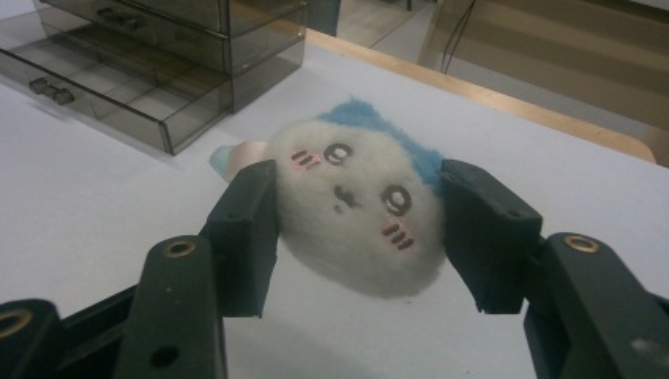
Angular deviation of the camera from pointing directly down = 47°
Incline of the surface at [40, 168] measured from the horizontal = 0°
